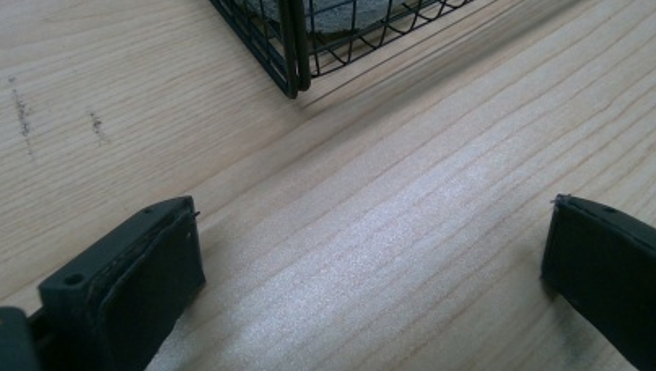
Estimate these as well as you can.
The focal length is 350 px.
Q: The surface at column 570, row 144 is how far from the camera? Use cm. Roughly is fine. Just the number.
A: 12
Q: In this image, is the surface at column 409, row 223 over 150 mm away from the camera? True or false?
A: false
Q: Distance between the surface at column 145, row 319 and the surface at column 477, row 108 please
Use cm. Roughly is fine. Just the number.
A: 12
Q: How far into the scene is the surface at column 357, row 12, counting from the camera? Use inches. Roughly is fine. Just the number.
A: 5
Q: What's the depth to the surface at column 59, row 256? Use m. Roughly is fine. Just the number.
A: 0.10
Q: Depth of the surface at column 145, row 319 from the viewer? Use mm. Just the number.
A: 65
